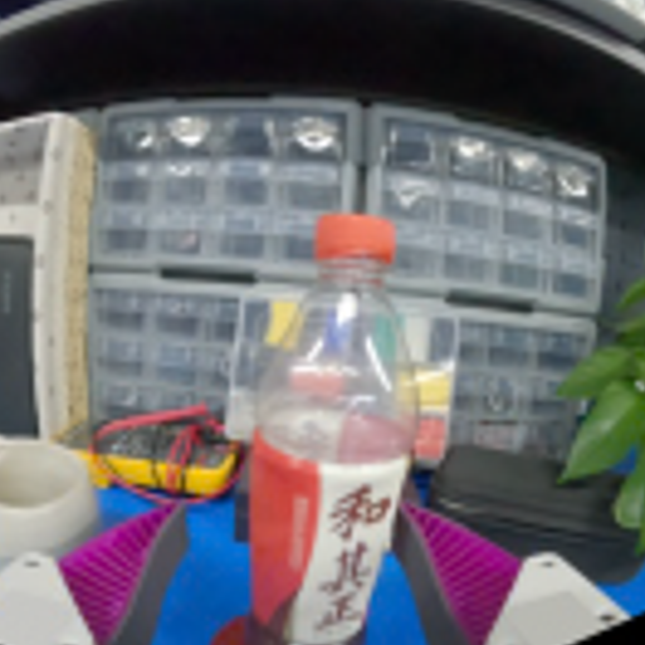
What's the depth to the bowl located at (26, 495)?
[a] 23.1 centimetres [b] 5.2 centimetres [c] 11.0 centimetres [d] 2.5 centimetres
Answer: a
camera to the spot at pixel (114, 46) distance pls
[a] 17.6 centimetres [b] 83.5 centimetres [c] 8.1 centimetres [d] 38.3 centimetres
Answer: d
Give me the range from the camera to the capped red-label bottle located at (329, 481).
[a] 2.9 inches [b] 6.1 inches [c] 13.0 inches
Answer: b
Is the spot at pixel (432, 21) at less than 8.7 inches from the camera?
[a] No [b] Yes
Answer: a
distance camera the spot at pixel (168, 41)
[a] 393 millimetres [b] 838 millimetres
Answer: a
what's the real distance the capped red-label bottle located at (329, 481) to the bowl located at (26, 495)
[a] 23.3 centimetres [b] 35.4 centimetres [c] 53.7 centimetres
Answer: a
